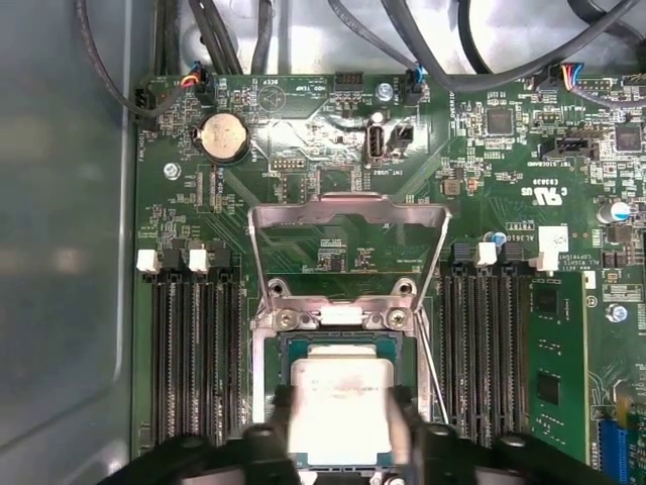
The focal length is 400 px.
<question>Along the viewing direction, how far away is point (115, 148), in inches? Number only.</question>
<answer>6.5</answer>
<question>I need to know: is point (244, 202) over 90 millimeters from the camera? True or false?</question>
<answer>true</answer>
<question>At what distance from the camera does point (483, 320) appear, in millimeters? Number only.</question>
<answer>171</answer>
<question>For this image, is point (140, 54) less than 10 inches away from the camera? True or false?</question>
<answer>true</answer>
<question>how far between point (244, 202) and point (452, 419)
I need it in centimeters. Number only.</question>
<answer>12.9</answer>
